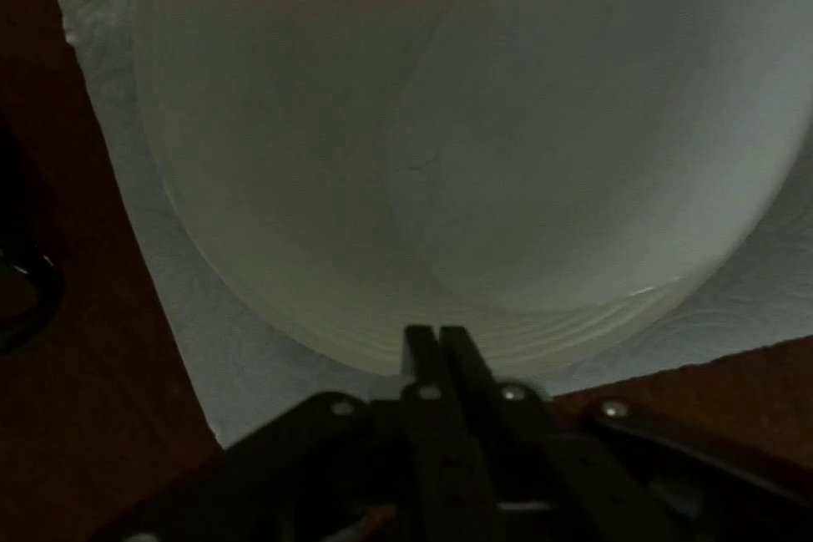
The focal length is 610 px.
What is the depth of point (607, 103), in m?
0.218
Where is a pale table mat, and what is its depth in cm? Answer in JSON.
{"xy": [261, 359], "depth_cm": 26.8}
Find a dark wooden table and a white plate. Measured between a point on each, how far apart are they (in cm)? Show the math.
Dark wooden table: pixel (118, 417), depth ~ 28.3 cm
White plate: pixel (302, 193), depth ~ 23.3 cm
Difference across the image ~ 12.9 cm
Depth difference = 28.3 - 23.3 = 5.0 cm
Total distance = sqrt(difference across the image**2 + depth difference**2) = sqrt(12.9**2 + 5.0**2) = 13.8 cm
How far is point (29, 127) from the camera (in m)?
0.241
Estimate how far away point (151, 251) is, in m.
0.254
